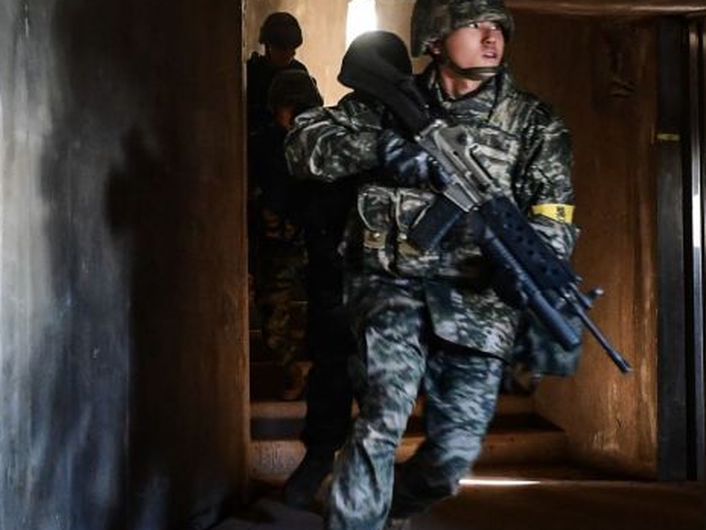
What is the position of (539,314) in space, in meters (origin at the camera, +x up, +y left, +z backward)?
(-0.14, -0.54, -3.62)

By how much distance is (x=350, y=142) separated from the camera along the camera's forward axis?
3718 millimetres

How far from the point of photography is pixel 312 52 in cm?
1304

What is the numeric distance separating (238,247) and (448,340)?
224 centimetres

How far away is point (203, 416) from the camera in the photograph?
5109 millimetres

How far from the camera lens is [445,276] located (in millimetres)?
3714

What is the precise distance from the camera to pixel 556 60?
27.4 ft

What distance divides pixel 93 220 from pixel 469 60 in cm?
129

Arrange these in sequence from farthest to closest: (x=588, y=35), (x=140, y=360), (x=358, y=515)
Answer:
1. (x=588, y=35)
2. (x=140, y=360)
3. (x=358, y=515)

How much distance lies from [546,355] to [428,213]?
63 centimetres

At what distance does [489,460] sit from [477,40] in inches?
175

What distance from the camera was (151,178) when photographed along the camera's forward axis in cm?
446

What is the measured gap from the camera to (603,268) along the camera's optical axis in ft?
25.5

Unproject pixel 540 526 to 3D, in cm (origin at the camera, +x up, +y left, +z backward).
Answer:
(-104, -75, -497)

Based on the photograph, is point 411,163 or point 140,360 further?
point 140,360

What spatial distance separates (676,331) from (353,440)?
3.89 metres

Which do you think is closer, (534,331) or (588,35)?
(534,331)

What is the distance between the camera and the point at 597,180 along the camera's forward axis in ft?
25.7

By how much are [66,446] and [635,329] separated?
14.4ft

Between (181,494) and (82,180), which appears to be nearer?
(82,180)

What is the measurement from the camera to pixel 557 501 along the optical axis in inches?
218

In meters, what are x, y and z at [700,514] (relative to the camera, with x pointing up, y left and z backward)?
(-1.07, -1.49, -5.41)

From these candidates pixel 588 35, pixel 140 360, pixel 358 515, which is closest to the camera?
pixel 358 515
